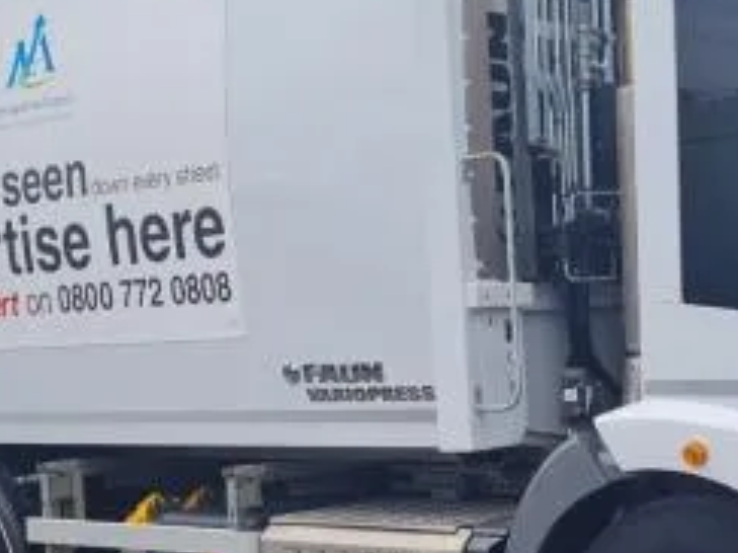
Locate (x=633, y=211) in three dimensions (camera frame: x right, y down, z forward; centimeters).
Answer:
(87, -22, 580)

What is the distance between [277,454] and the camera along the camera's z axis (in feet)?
22.7

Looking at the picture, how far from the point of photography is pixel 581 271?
6.03 m

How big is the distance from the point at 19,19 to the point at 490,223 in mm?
2618

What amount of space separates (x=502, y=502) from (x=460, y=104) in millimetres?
1513

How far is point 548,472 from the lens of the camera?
574cm

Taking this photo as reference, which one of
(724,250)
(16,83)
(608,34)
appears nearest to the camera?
(724,250)

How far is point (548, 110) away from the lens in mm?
6235

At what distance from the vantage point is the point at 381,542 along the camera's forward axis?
6261 millimetres

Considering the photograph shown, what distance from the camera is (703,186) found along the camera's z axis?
5.41 m

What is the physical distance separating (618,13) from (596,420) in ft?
5.40

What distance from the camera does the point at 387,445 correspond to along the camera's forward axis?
6.29 meters

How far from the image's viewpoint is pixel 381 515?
652 cm

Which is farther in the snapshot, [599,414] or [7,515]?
[7,515]

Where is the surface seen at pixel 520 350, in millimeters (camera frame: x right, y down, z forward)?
(522, 255, 6070)

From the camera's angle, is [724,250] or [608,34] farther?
[608,34]

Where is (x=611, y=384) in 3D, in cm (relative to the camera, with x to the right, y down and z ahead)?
(85, 38, 614)

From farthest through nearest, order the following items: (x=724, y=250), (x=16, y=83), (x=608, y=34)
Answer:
(x=16, y=83)
(x=608, y=34)
(x=724, y=250)

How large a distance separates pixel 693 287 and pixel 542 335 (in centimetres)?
89

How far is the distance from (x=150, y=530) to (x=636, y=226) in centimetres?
258

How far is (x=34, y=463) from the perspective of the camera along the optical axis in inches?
315

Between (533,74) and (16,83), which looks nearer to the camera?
(533,74)

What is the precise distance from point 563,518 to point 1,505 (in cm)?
299
